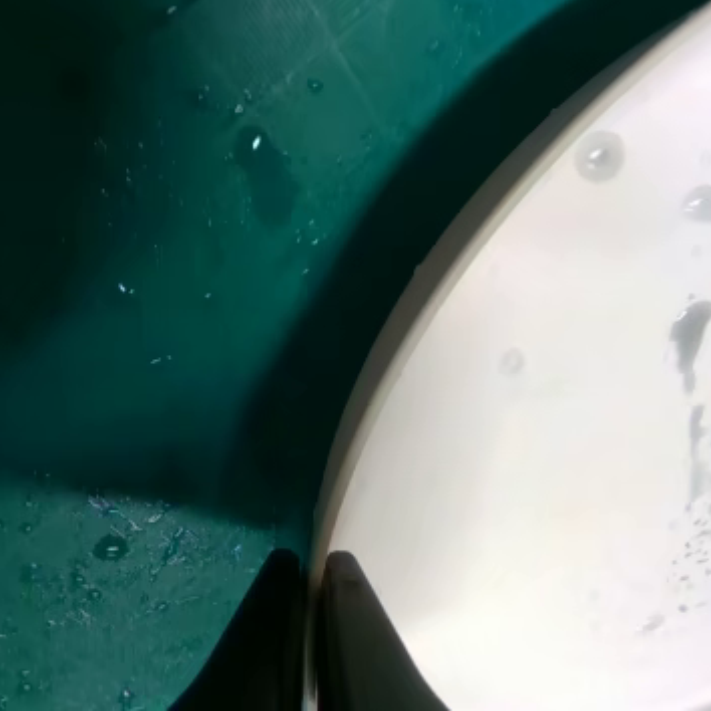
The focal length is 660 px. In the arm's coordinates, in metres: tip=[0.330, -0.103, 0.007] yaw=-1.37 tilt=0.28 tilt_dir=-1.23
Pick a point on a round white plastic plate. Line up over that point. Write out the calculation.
Round white plastic plate: pixel (649, 392)
Going straight down, the gripper lands at: (285, 531)
Offset right in the image ≈ 0.064 m
Offset up in the image ≈ 0.019 m
Image right, in the arm's axes = (cos(yaw), sin(yaw)) = (cos(-1.37), sin(-1.37)) = (0.199, -0.980)
Image up, in the arm's axes = (-sin(yaw), cos(yaw)) = (0.980, 0.199)
Move = offset right · image right + offset up · image up = 0.064 · (0.199, -0.980) + 0.019 · (0.980, 0.199) = (0.031, -0.059) m
Goal = tip + move = (0.330, -0.103) + (0.031, -0.059) = (0.361, -0.162) m
Distance to move = √(0.031² + (-0.059)²) = 0.067 m
Lined up before moving (within 0.02 m)? 0.067 ≥ 0.02, so no
